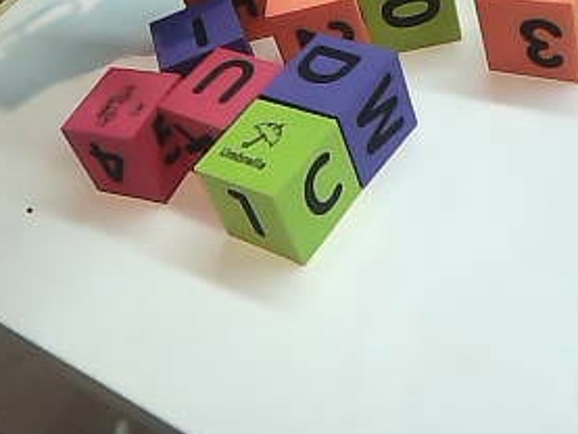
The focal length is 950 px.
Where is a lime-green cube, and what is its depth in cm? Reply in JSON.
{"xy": [280, 180], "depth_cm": 42.1}
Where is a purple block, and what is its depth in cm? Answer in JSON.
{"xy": [345, 80], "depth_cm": 45.7}
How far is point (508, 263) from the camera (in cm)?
40.8
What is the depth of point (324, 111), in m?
0.445
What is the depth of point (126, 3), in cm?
68.5
